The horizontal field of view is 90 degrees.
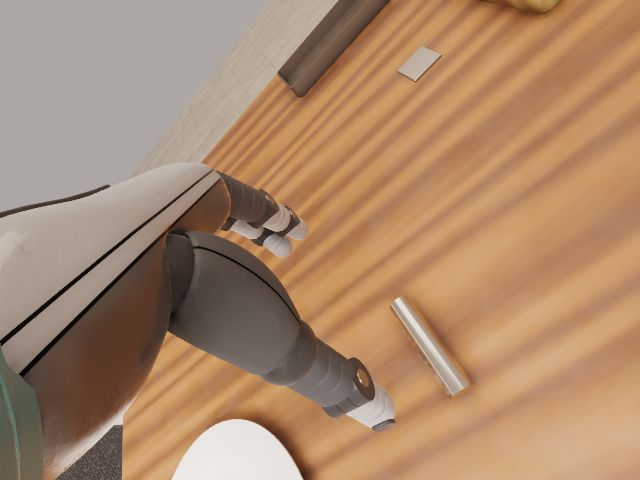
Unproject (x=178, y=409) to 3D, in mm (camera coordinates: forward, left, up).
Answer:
(515, 226, -271)

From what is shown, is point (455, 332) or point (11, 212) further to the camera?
point (455, 332)

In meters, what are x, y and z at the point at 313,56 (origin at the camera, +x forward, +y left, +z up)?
(0.675, 0.014, 0.384)

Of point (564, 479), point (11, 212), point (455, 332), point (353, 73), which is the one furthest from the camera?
point (353, 73)

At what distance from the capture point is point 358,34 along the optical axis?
606 millimetres

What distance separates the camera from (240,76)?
288.1 centimetres

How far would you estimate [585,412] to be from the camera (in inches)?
9.36

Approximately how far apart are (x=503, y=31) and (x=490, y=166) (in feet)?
0.66

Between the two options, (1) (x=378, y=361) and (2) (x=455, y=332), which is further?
(1) (x=378, y=361)

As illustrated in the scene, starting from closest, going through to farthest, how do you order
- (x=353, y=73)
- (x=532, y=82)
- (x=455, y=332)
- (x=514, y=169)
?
(x=455, y=332) → (x=514, y=169) → (x=532, y=82) → (x=353, y=73)

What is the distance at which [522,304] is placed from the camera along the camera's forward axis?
0.29 meters

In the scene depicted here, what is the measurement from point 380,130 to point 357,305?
10.28 inches

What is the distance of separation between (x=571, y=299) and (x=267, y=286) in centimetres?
28.7

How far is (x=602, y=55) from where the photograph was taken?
327mm

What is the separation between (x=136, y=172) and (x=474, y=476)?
4.17 meters

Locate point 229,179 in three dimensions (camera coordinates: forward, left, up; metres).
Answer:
(0.142, 0.040, 0.027)

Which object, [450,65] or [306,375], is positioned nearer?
[306,375]

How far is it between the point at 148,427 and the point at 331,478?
14.80 inches

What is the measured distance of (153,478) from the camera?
0.49 meters

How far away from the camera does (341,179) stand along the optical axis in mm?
489

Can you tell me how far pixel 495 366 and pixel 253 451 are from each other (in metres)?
0.29

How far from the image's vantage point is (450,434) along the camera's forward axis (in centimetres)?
28.3

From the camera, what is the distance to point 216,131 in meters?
2.74
